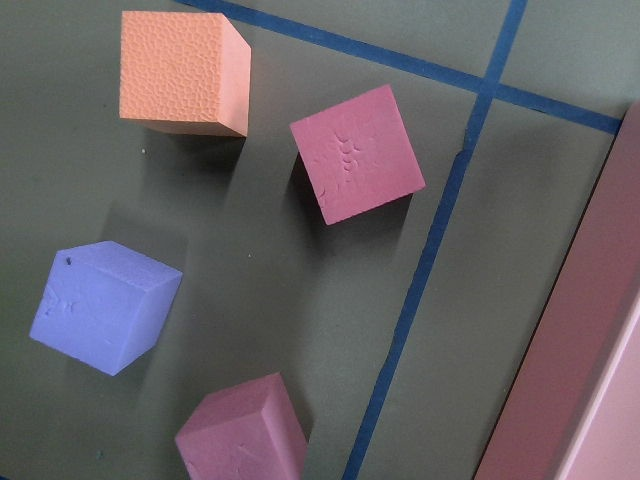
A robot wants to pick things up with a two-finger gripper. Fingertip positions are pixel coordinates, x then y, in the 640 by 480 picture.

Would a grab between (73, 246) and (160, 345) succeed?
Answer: Yes

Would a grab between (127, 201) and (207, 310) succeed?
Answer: No

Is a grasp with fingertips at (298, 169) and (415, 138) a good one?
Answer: Yes

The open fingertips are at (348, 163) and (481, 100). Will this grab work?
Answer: No

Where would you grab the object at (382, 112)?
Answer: [[297, 183], [420, 135]]

